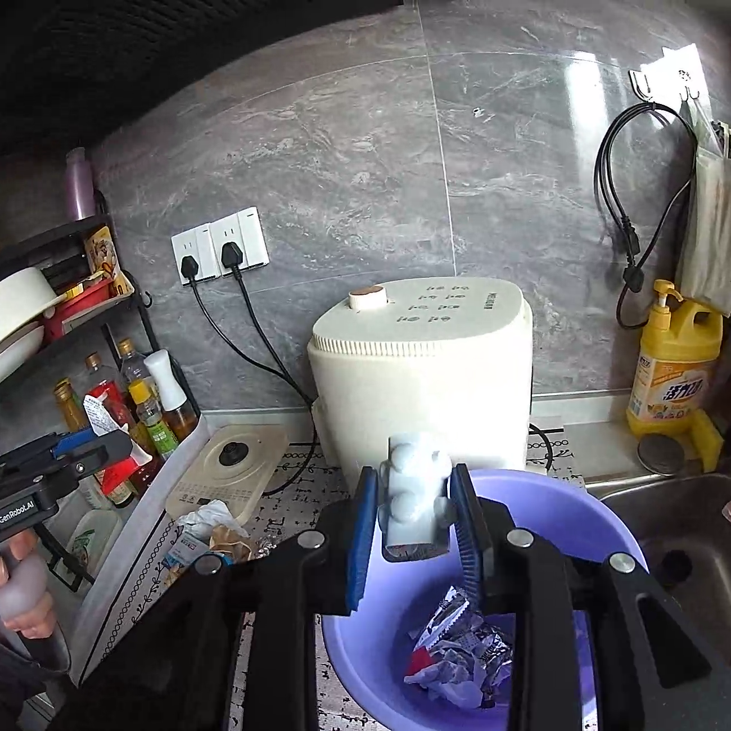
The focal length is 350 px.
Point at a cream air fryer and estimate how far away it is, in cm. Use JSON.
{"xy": [434, 356], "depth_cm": 24.1}
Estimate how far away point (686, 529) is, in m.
0.40
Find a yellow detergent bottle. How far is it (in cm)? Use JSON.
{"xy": [681, 343], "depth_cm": 36.3}
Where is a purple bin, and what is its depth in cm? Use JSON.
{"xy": [369, 645], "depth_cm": 18.9}
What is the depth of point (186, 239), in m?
0.42
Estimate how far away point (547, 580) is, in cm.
6.1
